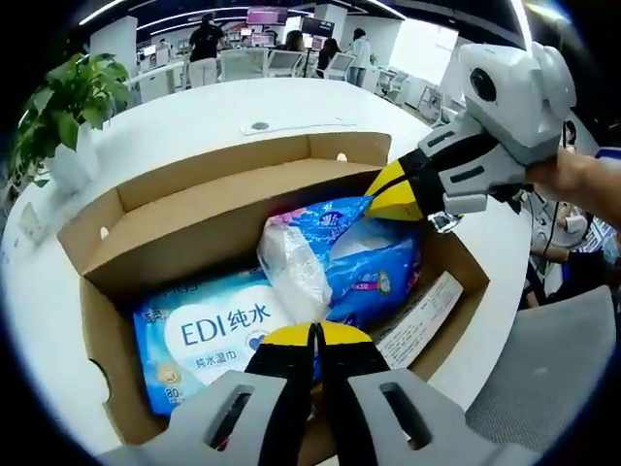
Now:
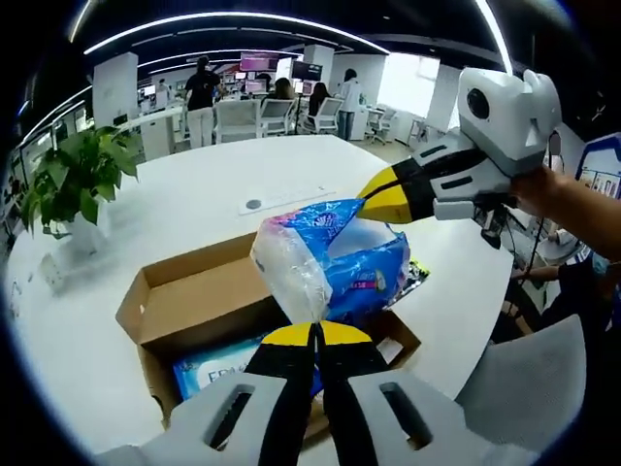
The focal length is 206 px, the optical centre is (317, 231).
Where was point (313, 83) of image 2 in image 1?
[324, 38]
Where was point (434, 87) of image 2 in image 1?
[450, 58]
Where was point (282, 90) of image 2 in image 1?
[292, 42]
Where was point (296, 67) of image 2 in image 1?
[306, 23]
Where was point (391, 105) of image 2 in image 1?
[403, 69]
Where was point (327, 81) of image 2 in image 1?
[339, 38]
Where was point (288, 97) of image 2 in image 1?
[298, 49]
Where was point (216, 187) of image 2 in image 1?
[217, 115]
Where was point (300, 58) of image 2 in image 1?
[310, 16]
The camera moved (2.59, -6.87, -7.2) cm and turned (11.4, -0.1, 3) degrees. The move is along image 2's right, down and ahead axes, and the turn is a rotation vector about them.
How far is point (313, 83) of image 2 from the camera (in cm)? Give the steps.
Same point in image 1: (324, 38)
Lens distortion: too large to triangulate
Depth: about 315.5 cm
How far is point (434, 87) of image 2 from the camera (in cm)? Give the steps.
Same point in image 1: (450, 58)
Lens distortion: too large to triangulate
Depth: about 336.8 cm
